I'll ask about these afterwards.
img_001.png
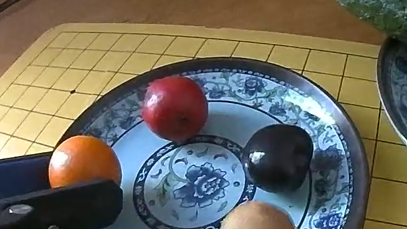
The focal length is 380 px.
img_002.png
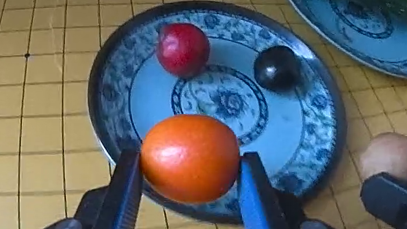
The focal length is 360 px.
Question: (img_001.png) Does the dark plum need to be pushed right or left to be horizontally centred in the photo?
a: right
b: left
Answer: b

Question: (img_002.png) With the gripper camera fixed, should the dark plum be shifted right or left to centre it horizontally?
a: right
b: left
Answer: b

